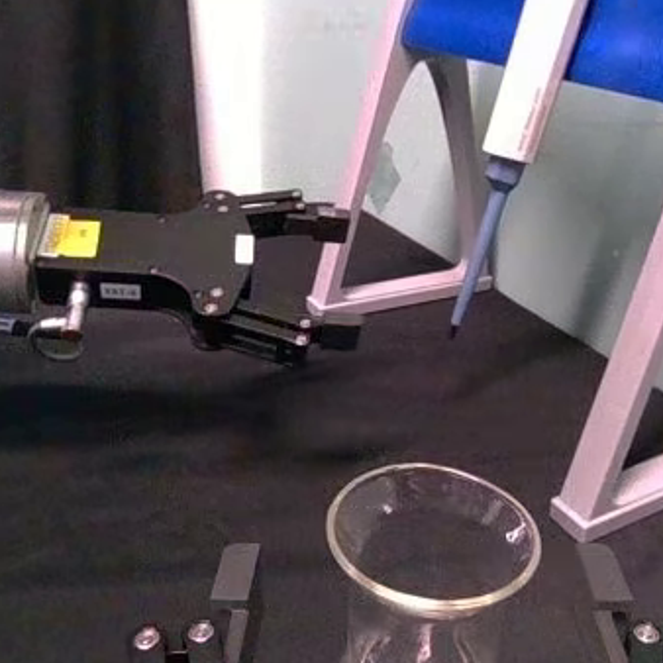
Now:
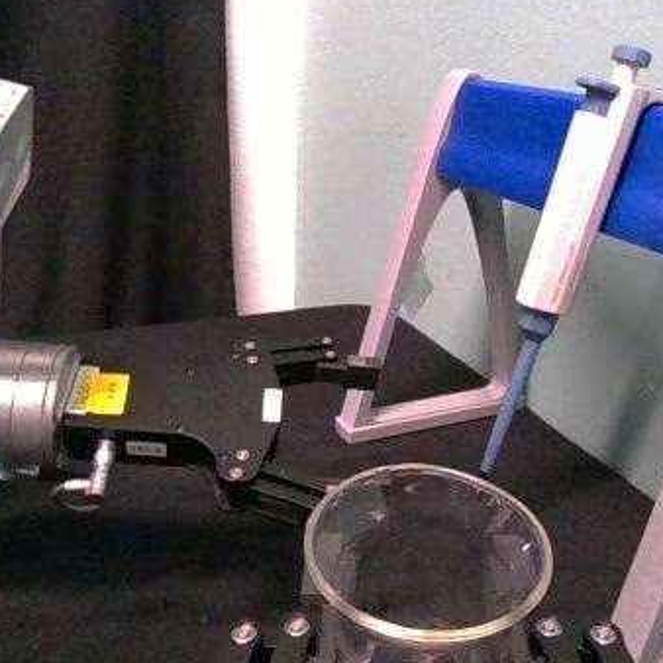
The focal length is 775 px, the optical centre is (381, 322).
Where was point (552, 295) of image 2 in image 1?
[518, 142]
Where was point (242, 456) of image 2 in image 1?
[216, 293]
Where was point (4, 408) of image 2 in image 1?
out of view
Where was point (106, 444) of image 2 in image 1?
[80, 286]
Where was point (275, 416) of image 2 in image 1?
[248, 259]
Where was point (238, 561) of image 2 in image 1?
[215, 422]
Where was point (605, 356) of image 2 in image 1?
[569, 227]
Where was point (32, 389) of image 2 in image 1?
[2, 230]
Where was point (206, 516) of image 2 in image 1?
[182, 385]
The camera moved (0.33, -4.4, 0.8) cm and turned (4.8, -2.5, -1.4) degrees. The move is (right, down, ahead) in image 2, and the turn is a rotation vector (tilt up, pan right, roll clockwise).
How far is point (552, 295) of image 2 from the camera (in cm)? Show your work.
In image 1: (518, 142)
Lens distortion: small
Without the rotation = (518, 142) rotated by (-4.8, 2.5, 1.4) degrees = (554, 212)
Disparity in y = 212 - 295 = -83 px
Pixels from centre = 212 - 322 = -110 px
Depth = (focal length * move down - pixels from centre * move ahead) / disparity = (775 * (-4.4) - (-110) * 0.8) / (-83) = (-3410 - (-88)) / (-83) = -3322 / (-83) = 40.0 cm
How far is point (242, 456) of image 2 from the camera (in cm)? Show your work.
In image 1: (216, 293)
Lens distortion: small
Without the rotation = (216, 293) rotated by (-4.8, 2.5, 1.4) degrees = (251, 354)
Disparity in y = 354 - 456 = -102 px
Pixels from centre = 354 - 322 = 32 px
Depth = (focal length * move down - pixels from centre * move ahead) / disparity = (775 * (-4.4) - 32 * 0.8) / (-102) = (-3410 - 25.6) / (-102) = -3435.6 / (-102) = 33.7 cm
